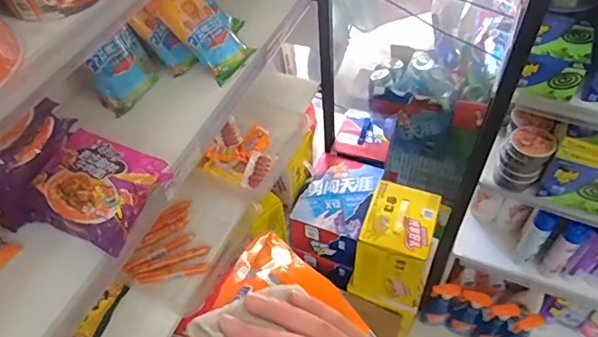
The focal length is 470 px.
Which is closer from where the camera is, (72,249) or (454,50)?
(72,249)

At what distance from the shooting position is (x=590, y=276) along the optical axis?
1.227 m

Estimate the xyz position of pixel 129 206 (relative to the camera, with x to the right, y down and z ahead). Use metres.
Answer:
(-0.243, 0.055, 0.679)

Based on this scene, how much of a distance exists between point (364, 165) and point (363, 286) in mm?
365

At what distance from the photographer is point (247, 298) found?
328mm

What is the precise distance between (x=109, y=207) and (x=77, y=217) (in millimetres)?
44

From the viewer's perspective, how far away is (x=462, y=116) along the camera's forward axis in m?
1.533

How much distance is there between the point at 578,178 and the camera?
98.5 cm

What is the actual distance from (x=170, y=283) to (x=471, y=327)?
1.072 meters

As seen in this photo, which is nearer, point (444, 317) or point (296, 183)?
point (296, 183)

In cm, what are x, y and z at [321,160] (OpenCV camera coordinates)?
(7.3, -2.6, 150.1)

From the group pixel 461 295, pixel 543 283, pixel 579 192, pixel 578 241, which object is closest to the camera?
pixel 579 192

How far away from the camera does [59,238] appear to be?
2.309ft

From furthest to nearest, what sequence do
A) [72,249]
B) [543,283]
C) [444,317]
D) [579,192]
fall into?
[444,317], [543,283], [579,192], [72,249]

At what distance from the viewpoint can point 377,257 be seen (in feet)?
3.958

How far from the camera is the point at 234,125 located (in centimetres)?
123.0

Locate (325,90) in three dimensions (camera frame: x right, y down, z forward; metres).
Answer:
(0.077, -0.225, 1.367)

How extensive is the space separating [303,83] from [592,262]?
0.883m

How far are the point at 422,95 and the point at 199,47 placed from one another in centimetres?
88.9

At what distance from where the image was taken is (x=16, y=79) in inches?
19.18

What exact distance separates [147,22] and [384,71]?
3.016 feet

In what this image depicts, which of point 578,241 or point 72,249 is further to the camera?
point 578,241

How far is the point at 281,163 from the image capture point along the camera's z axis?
115.4 cm
